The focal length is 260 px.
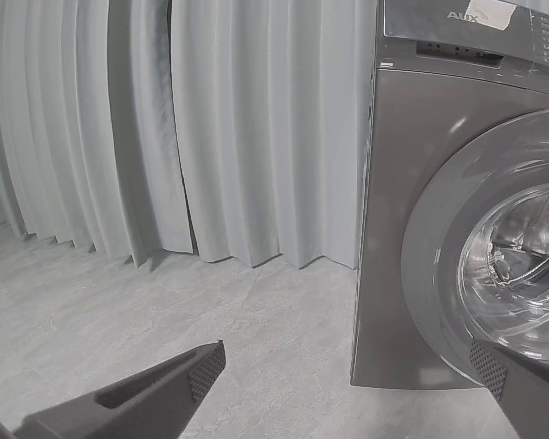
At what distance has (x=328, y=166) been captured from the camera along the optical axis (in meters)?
0.928

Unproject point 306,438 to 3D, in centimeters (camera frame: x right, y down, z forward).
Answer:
(4.4, 49.7, 49.2)

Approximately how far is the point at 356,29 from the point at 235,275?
1.007 metres

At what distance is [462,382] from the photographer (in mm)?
471

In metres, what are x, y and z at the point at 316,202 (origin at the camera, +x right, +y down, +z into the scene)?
(0.162, -0.065, 1.005)

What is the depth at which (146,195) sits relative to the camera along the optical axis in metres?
1.129

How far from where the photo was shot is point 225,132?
0.934 metres

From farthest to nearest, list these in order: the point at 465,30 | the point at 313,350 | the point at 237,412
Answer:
the point at 313,350
the point at 237,412
the point at 465,30

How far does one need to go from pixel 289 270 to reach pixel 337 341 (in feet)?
1.359

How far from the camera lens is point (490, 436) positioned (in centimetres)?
36.1

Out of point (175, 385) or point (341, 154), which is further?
point (341, 154)

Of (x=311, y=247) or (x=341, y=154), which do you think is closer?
(x=341, y=154)

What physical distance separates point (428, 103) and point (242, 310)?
2.777 ft

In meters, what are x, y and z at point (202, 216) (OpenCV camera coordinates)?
(-0.297, -0.012, 1.093)

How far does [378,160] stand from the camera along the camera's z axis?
341 millimetres

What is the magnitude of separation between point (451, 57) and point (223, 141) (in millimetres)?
818

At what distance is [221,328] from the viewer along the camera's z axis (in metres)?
0.839

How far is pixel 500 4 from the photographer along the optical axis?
0.191 metres

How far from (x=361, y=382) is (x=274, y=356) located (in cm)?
26.4

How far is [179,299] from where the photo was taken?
0.987m

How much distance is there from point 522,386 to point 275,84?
3.140ft

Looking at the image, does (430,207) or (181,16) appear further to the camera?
(181,16)

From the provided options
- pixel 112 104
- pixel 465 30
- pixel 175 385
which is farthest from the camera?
pixel 112 104
